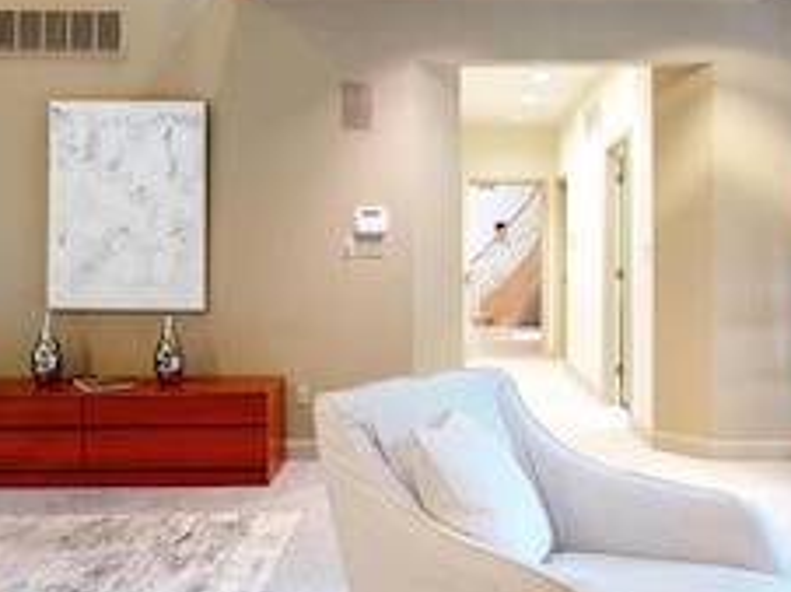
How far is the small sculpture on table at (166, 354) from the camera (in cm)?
471.1
